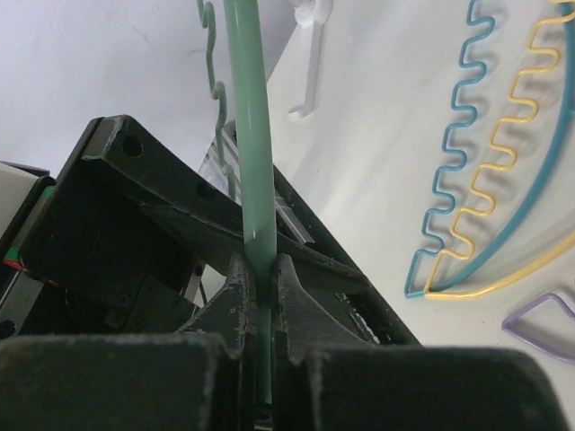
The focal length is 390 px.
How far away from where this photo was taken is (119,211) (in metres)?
0.15

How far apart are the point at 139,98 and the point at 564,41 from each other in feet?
2.07

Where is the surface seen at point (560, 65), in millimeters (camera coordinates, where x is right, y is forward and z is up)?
(252, 367, 139)

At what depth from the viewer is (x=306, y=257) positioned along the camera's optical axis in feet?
0.51

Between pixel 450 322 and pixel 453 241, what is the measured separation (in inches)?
3.39

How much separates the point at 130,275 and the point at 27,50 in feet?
2.00

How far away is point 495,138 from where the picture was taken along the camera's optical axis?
402mm

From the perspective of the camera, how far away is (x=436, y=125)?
0.45 meters

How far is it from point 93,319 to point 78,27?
2.011 feet

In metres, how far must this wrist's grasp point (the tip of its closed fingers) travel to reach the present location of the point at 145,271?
0.05

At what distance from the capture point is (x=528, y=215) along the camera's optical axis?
372 mm

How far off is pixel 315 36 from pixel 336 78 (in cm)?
9.0

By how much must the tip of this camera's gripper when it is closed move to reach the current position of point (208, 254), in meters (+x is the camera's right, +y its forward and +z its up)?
(-0.026, 0.021, 0.000)

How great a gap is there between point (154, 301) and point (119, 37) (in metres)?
0.61

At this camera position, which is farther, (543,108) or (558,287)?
(543,108)

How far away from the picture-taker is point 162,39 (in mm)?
660

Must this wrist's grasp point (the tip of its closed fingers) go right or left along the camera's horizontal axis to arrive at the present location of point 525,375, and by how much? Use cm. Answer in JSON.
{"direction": "right", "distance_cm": 2.8}

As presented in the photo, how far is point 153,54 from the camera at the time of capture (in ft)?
2.19

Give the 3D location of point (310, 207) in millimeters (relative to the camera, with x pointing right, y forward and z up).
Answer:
(34, 592, 11)

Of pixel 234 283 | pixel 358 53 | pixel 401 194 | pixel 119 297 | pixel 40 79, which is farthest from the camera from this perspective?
pixel 40 79

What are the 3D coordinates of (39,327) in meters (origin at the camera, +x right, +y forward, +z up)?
(-0.086, 0.129, -0.039)

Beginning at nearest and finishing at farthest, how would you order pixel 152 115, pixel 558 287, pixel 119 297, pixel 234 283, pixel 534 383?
pixel 534 383 < pixel 234 283 < pixel 119 297 < pixel 558 287 < pixel 152 115

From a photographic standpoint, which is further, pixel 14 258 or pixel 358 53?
pixel 358 53

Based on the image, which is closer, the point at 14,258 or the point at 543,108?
the point at 14,258

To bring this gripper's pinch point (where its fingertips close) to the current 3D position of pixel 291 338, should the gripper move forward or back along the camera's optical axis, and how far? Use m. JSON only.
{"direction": "back", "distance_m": 0.077}

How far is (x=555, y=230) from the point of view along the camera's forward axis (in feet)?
1.16

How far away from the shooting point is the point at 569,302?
34.1 centimetres
